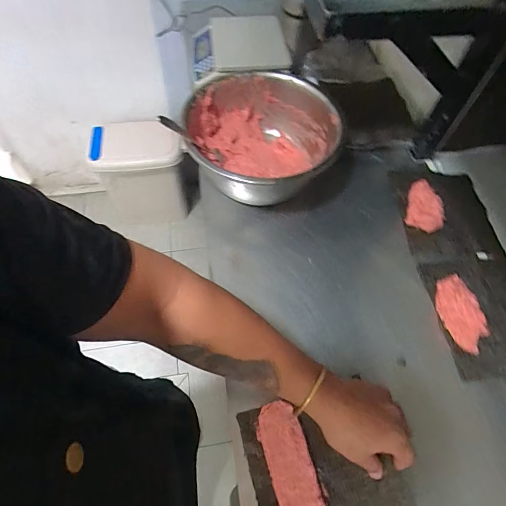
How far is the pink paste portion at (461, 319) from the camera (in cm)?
54.0
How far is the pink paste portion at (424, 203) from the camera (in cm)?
65.7
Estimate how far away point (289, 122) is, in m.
0.594
